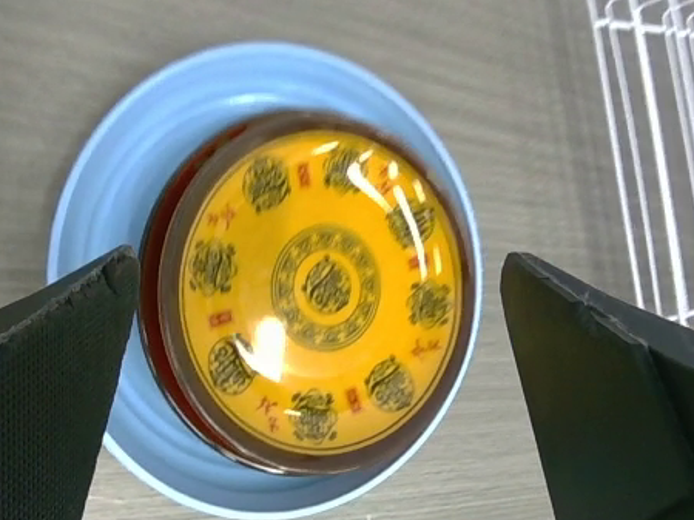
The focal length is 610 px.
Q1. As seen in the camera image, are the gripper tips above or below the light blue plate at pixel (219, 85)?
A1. below

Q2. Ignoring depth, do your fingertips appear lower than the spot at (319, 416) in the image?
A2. no

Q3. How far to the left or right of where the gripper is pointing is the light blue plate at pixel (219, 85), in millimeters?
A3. left: 48 millimeters

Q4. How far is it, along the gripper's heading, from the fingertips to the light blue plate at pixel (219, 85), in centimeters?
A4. 12.4 centimeters

